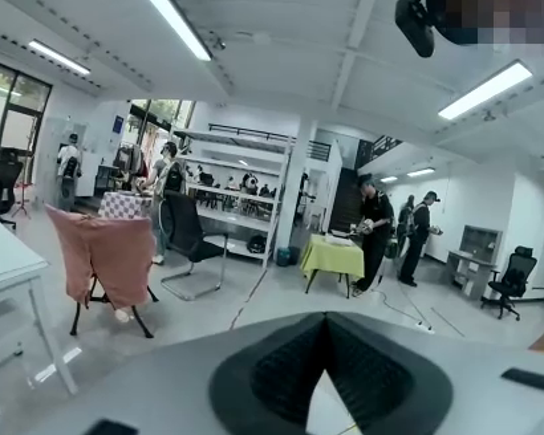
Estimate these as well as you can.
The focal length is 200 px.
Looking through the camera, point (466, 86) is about 126 centimetres away.
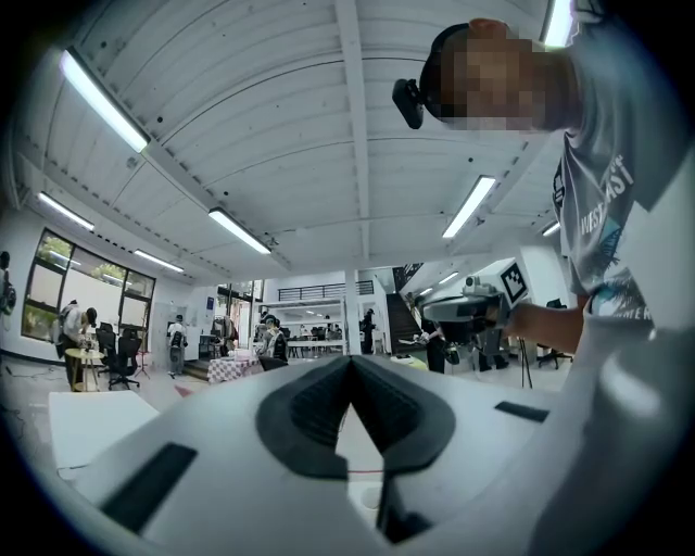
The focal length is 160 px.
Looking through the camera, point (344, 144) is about 121 centimetres away.
